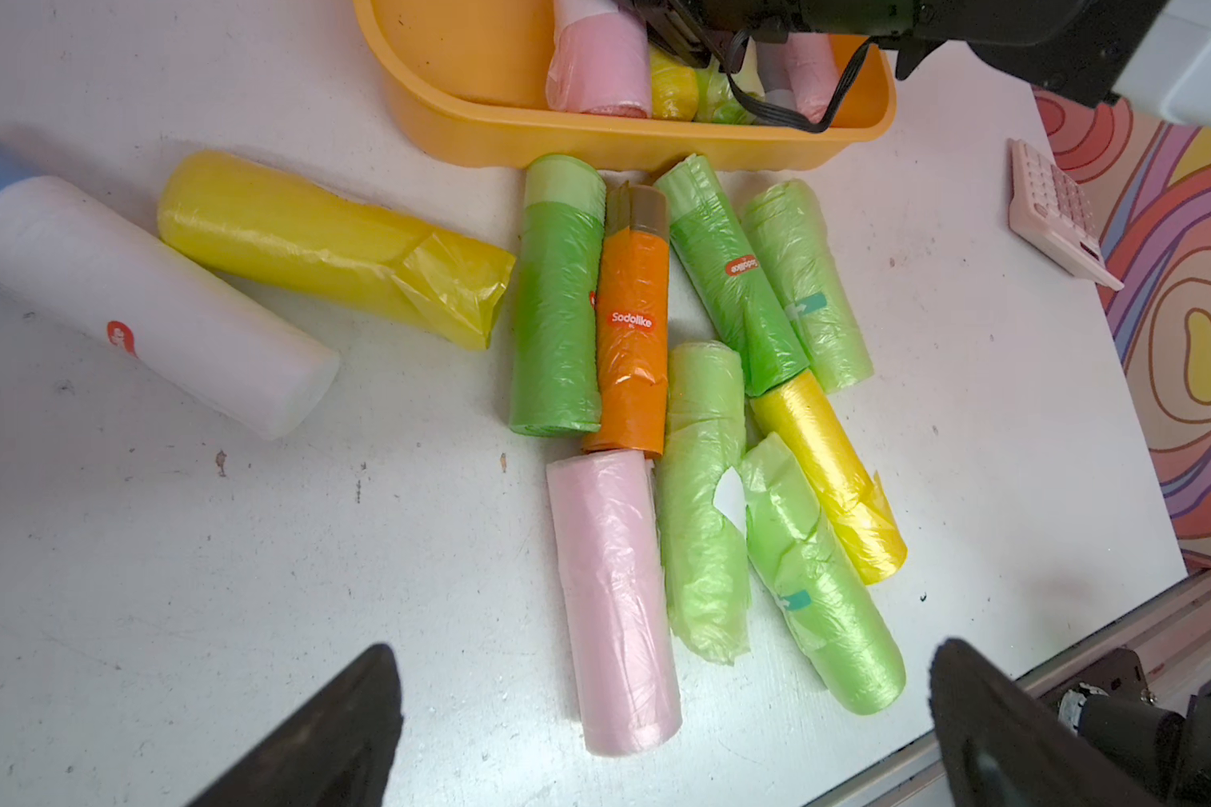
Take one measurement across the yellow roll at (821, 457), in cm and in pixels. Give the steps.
Physical size: about 13.0 cm
Endpoints: (777, 387), (895, 572)
Size in the image = sqrt((895 - 777)^2 + (572 - 387)^2) = 219 px
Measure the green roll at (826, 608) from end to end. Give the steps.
Physical size: about 15.7 cm
Endpoints: (745, 458), (881, 709)
Size in the image = sqrt((881 - 745)^2 + (709 - 458)^2) = 285 px
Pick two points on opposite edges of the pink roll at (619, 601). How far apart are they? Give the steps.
Physical size: about 4.7 cm
Endpoints: (566, 609), (664, 596)
Size in the image = sqrt((664 - 566)^2 + (609 - 596)^2) = 99 px
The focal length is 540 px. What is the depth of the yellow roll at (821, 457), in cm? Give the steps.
Depth = focal length * physical size / size in the image = 540 * 13.0 / 219 = 32.1 cm
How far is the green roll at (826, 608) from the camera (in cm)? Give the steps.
Depth = focal length * physical size / size in the image = 540 * 15.7 / 285 = 29.7 cm
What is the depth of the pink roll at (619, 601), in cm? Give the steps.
Depth = focal length * physical size / size in the image = 540 * 4.7 / 99 = 25.6 cm
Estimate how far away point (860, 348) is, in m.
0.353
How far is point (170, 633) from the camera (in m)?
0.219
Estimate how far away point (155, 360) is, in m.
0.211
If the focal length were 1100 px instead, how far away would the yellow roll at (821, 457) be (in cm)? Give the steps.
Depth = focal length * physical size / size in the image = 1100 * 13.0 / 219 = 65.3 cm
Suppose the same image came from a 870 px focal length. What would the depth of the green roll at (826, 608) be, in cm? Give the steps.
Depth = focal length * physical size / size in the image = 870 * 15.7 / 285 = 47.9 cm
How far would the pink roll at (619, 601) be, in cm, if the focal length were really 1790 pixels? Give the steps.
Depth = focal length * physical size / size in the image = 1790 * 4.7 / 99 = 85.0 cm
